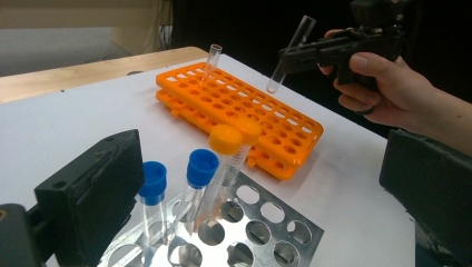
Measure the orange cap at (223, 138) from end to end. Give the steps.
True size ≈ 2.1 cm
Opposite edges: (209, 135), (241, 143)
Size in pixels = √((241 − 209)² + (143 − 135)²) = 33 px
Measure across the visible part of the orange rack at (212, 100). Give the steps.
True size ≈ 24.2 cm
Opposite edges: (158, 75), (308, 157)
Size in pixels = √((308 − 158)² + (157 − 75)²) = 171 px
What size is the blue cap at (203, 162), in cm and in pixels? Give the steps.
True size ≈ 2.0 cm
Opposite edges: (203, 149), (203, 186)
Size in pixels = 186 − 149 = 37 px
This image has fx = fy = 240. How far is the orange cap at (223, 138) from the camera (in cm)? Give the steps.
Depth = focal length × true size ÷ size in pixels = 240 × 2.1 ÷ 33 = 15.3 cm
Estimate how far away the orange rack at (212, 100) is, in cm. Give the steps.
Depth = focal length × true size ÷ size in pixels = 240 × 24.2 ÷ 171 = 34.0 cm
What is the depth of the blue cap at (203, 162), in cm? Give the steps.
Depth = focal length × true size ÷ size in pixels = 240 × 2.0 ÷ 37 = 13.0 cm
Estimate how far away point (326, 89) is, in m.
1.079
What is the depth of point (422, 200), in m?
0.078
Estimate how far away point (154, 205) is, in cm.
12.8
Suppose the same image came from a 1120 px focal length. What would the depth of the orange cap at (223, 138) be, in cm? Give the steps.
Depth = focal length × true size ÷ size in pixels = 1120 × 2.1 ÷ 33 = 71.3 cm
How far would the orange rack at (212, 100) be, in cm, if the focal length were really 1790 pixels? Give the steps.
Depth = focal length × true size ÷ size in pixels = 1790 × 24.2 ÷ 171 = 253.3 cm
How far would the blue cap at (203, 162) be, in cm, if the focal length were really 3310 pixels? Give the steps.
Depth = focal length × true size ÷ size in pixels = 3310 × 2.0 ÷ 37 = 178.9 cm
